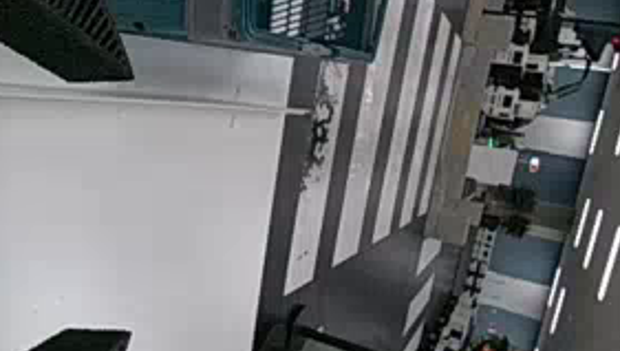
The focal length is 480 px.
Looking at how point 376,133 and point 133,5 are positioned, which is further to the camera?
point 376,133

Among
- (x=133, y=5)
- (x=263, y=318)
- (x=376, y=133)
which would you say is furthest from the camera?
(x=376, y=133)

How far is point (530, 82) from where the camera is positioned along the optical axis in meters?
9.015

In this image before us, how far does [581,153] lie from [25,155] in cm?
1543.5

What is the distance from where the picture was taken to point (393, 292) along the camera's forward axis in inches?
223.44

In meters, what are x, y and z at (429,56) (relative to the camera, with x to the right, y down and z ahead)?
(1.153, -1.150, 4.731)

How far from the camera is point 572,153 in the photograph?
1372.4cm

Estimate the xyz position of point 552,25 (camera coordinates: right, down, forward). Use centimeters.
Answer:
(441.3, -272.4, 890.8)

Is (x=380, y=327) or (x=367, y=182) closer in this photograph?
(x=367, y=182)

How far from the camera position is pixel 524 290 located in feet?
46.706

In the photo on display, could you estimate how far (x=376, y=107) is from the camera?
140.18 inches

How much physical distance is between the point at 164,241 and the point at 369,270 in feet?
13.108

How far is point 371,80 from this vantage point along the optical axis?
3.370m

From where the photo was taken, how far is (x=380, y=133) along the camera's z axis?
3.815 m

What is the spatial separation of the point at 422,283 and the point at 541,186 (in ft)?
27.136

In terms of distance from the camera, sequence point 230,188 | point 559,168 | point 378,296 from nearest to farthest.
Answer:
point 230,188, point 378,296, point 559,168

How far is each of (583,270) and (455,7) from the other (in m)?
7.011

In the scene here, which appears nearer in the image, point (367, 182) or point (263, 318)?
point (263, 318)

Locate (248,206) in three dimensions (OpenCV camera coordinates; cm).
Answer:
(-9.0, 4.6, 69.4)

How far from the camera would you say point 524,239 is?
46.898ft

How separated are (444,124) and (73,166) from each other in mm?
6189

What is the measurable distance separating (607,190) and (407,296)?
18.105 feet

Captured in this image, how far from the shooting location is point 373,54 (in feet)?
1.902
